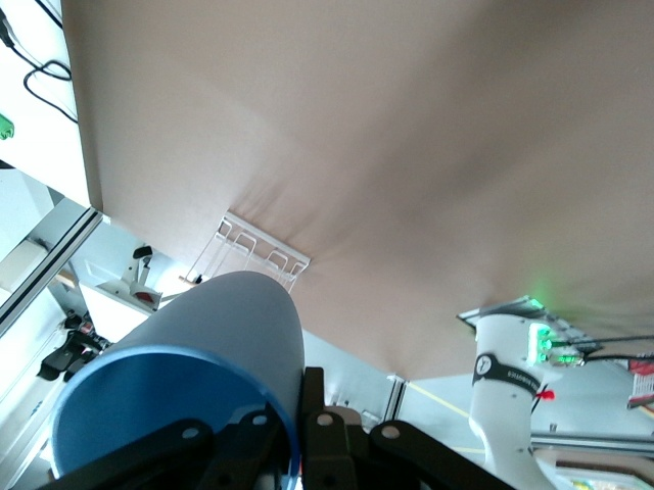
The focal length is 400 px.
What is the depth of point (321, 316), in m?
1.252
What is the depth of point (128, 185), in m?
0.990
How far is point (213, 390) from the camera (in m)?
0.194
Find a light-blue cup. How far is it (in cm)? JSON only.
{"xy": [219, 354], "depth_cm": 11.5}
